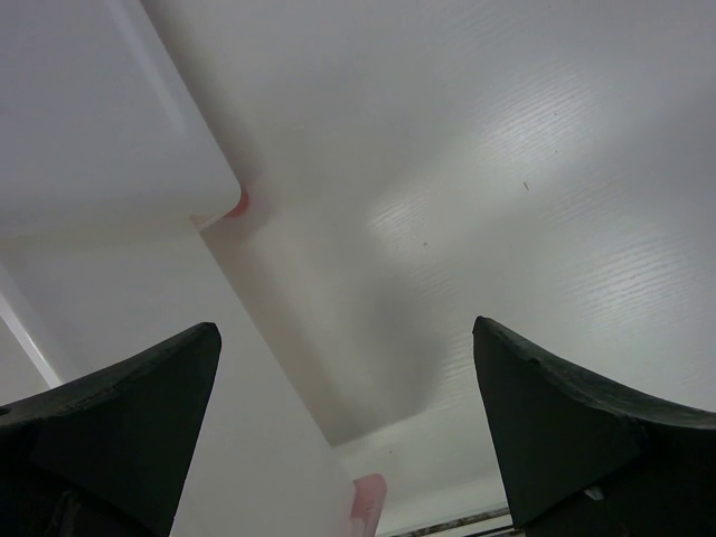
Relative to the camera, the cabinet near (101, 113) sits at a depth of 24 cm.
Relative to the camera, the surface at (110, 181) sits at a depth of 23 cm.
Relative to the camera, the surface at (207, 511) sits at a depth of 22 cm.
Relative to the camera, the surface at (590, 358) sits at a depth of 35 cm.
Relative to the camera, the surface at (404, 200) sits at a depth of 36 cm.
